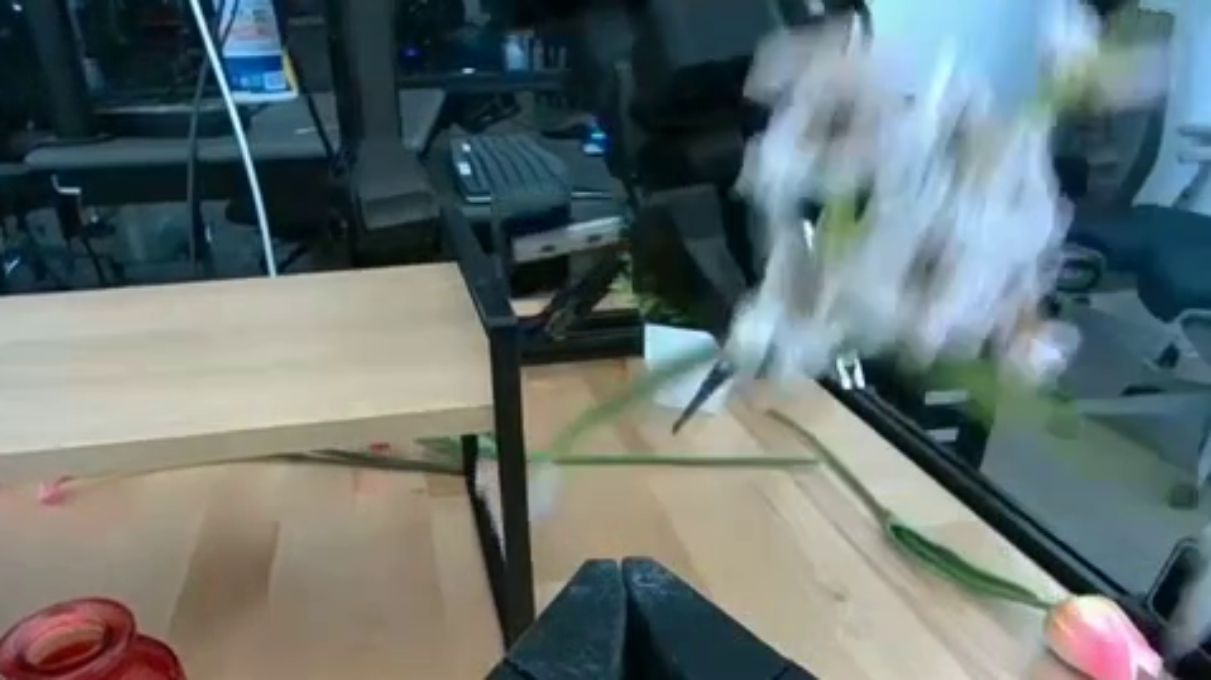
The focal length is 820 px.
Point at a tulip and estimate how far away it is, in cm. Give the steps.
Location: (1093, 635)
Opposite edges: (1078, 669), (1128, 619)
Apparent span = sqrt((1128 - 1078)^2 + (669 - 619)^2) = 71 px
Actual span ≈ 3.2 cm
Depth = focal length * actual span / apparent span = 820 * 3.2 / 71 = 37.0 cm
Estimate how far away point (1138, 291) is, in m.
2.138
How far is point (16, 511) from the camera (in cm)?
52.6
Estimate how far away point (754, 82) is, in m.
0.308
